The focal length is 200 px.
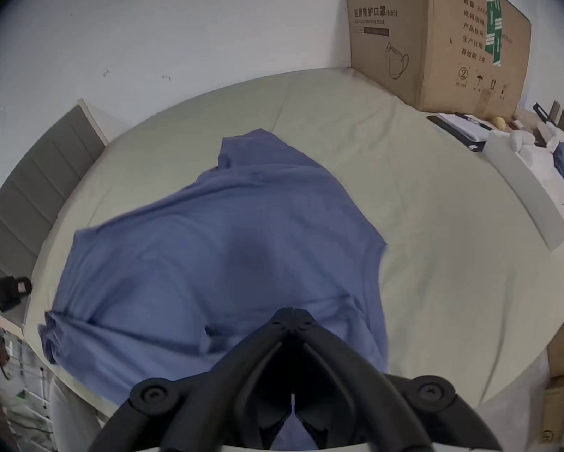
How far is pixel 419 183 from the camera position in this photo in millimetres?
259

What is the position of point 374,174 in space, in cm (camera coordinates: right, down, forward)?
(14.2, -8.0, 28.3)

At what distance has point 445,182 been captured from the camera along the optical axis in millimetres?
251

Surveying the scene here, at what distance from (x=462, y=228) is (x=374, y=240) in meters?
0.141

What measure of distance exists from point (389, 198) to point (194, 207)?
285 millimetres

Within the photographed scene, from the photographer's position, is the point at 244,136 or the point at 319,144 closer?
the point at 319,144

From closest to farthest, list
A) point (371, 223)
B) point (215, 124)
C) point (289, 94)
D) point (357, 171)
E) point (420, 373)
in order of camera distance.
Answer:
1. point (420, 373)
2. point (371, 223)
3. point (357, 171)
4. point (215, 124)
5. point (289, 94)

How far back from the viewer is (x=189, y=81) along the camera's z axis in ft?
2.528

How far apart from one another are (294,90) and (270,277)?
0.616 metres

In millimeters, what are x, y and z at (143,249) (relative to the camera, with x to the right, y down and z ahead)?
(-211, 35, 259)

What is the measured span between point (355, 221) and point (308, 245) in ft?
0.222

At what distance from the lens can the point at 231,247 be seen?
9.52 inches

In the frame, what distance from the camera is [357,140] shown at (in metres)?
0.343

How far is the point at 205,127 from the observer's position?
0.507 m

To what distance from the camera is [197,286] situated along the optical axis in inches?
8.55

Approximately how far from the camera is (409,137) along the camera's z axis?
0.331 meters

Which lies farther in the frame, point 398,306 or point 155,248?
point 155,248

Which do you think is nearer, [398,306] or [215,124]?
[398,306]

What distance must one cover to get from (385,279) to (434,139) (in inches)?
13.64

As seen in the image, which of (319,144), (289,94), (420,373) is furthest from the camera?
(289,94)

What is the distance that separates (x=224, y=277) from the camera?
0.222 metres

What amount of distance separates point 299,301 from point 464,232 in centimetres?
23.9

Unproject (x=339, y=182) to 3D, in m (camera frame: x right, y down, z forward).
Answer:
(0.083, -0.064, 0.282)
